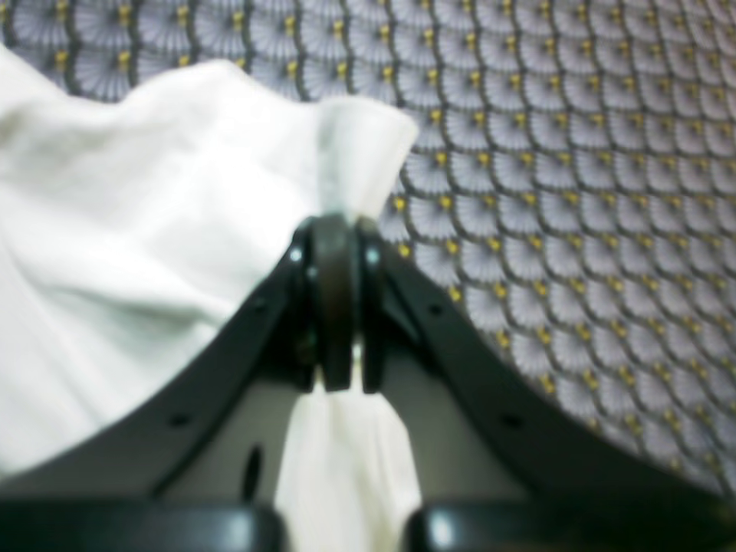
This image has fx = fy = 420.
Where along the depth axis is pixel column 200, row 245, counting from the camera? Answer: Approx. 174 mm
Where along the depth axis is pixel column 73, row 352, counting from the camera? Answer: Approx. 167 mm
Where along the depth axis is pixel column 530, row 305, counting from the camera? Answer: Approx. 244 mm
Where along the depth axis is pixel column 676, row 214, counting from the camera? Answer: Approx. 283 mm
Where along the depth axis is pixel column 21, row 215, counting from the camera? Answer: Approx. 169 mm
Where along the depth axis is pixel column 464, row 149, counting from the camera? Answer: Approx. 249 mm
